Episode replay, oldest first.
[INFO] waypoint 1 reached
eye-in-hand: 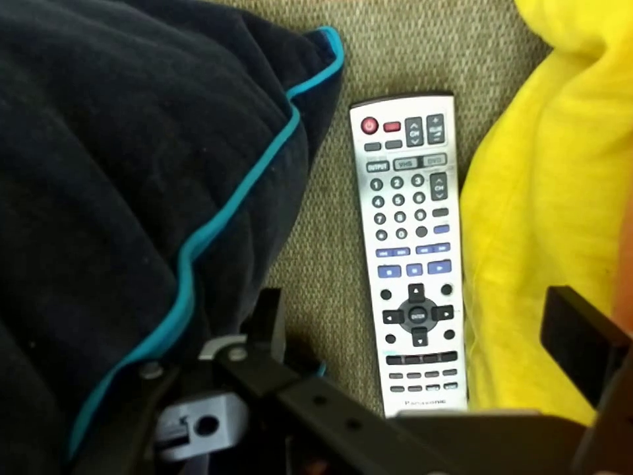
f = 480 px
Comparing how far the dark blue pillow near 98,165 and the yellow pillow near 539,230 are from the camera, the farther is the yellow pillow.
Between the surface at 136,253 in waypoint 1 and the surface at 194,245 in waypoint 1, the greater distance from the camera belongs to the surface at 194,245 in waypoint 1.
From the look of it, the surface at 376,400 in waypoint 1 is 307 mm from the camera.
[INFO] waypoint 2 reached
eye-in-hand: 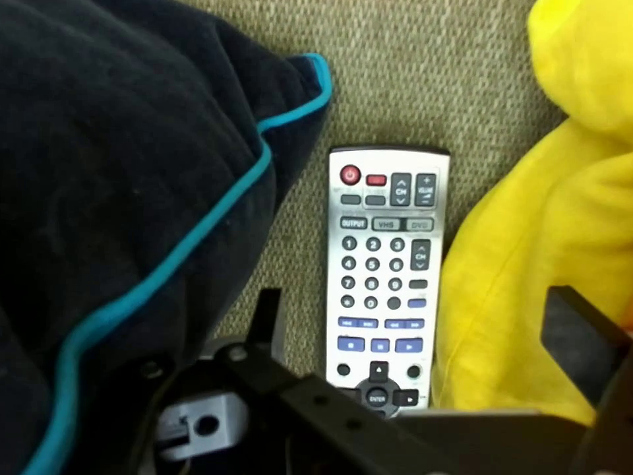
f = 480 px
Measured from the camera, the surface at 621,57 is 136 mm away.
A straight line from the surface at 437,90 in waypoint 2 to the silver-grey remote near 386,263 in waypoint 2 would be 75 mm long.
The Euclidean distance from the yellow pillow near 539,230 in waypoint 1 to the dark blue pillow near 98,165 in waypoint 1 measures 173 mm.
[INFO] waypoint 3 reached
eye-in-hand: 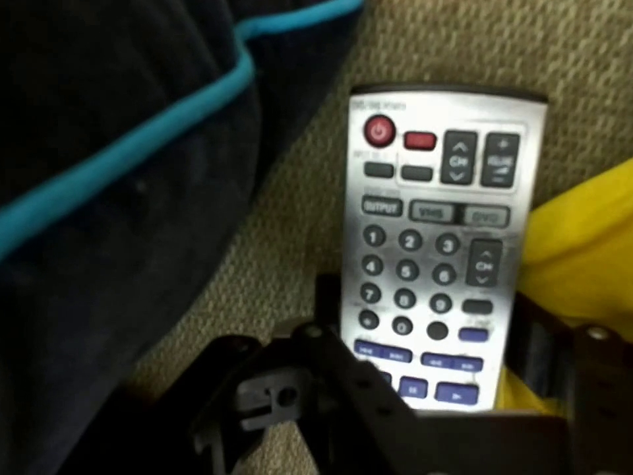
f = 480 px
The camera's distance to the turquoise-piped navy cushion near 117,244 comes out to 66 mm.
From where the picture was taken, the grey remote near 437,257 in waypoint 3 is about 136 mm away.
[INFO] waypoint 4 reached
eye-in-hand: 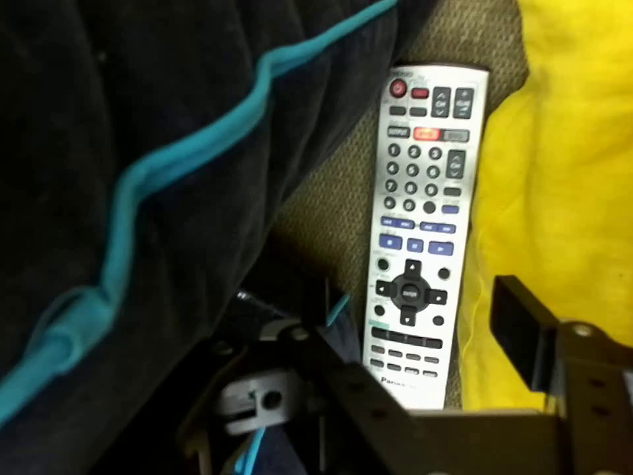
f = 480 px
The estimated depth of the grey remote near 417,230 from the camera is 255 mm.
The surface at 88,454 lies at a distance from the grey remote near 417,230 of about 202 mm.
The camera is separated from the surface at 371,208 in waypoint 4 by 272 mm.
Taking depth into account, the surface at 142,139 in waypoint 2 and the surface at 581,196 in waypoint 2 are 132 mm apart.
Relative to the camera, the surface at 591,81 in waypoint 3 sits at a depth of 129 mm.
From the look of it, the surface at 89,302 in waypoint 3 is 64 mm from the camera.
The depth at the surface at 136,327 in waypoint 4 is 85 mm.
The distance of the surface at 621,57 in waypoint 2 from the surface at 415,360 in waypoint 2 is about 141 mm.
